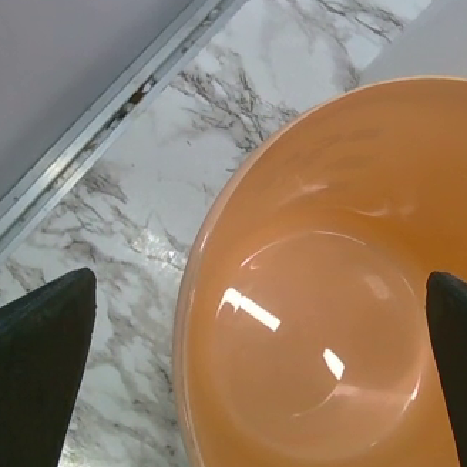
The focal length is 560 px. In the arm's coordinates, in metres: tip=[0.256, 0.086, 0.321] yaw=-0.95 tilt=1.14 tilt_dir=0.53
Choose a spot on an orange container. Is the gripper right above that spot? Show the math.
Orange container: pixel (348, 395)
Spot straight below the gripper: (199, 334)
Error right in the image ~ 0.108 m
Error up in the image ~ -0.045 m
Image right, in the arm's axes = (cos(yaw), sin(yaw)) = (cos(-0.95), sin(-0.95)) = (0.582, -0.813)
Image up, in the arm's axes = (-sin(yaw), cos(yaw)) = (0.813, 0.582)
Move = error right * image right + error up * image up = 0.108 * (0.582, -0.813) + (-0.045) * (0.813, 0.582) = (0.026, -0.114) m
Goal = tip + move = (0.256, 0.086) + (0.026, -0.114) = (0.282, -0.028) m
Distance to move = sqrt(0.026**2 + (-0.114)**2) = 0.117 m
Lined up (within 0.02 m)? 0.117 >= 0.02, so no
